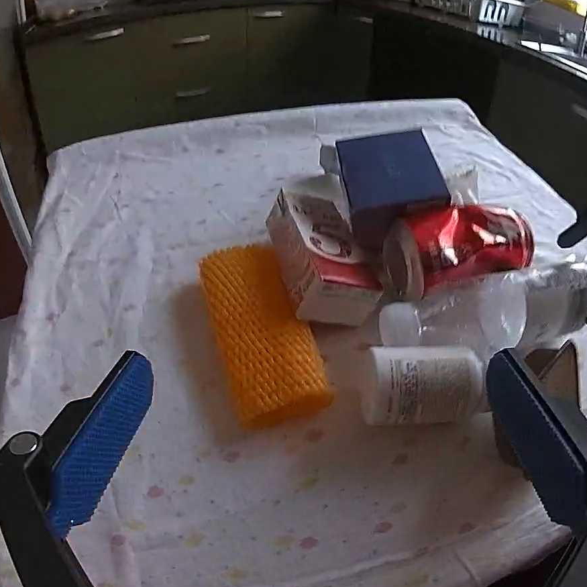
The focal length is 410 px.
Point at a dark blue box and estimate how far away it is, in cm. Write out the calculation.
Position in the image: (390, 175)
Edges: (347, 197), (443, 177)
Apparent span = sqrt((443 - 347)^2 + (197 - 177)^2) = 98 px
Physical span ≈ 7.6 cm
Depth = focal length * physical span / apparent span = 410 * 7.6 / 98 = 31.8 cm
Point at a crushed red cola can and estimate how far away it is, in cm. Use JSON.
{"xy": [435, 247], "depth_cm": 27.3}
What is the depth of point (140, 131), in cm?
48.3
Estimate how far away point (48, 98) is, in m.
1.250
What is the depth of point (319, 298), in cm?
26.5
